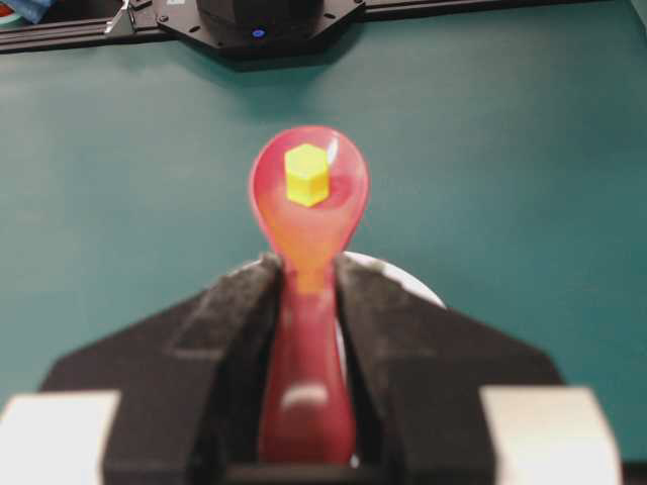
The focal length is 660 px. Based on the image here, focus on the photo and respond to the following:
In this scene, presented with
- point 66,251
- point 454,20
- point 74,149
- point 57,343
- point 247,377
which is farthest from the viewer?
point 454,20

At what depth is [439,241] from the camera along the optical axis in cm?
46.1

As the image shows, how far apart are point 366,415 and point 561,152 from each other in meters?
0.456

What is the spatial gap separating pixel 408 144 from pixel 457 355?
458 millimetres

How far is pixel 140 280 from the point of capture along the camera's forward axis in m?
0.446

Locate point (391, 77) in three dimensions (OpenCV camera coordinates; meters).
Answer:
(0.065, -0.158, 0.595)

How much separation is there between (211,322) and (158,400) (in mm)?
26

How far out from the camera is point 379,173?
51.0 centimetres

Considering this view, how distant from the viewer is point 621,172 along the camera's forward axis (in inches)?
19.84

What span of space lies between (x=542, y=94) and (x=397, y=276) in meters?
0.300

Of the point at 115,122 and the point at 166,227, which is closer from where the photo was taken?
the point at 166,227

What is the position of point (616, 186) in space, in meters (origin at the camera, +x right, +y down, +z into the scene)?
(0.223, -0.049, 0.494)

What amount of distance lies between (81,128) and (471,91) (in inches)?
13.32

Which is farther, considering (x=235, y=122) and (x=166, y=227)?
(x=235, y=122)

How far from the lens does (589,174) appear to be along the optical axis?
19.81 inches

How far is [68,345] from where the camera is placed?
413 millimetres

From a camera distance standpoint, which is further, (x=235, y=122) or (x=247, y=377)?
(x=235, y=122)

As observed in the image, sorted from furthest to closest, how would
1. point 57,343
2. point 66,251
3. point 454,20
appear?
point 454,20, point 66,251, point 57,343

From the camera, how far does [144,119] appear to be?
1.849 feet

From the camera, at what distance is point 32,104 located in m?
0.583

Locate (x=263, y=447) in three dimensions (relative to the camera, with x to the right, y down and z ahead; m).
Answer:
(-0.010, 0.035, 0.119)

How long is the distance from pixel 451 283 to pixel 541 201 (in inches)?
4.23

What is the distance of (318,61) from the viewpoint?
0.616 metres
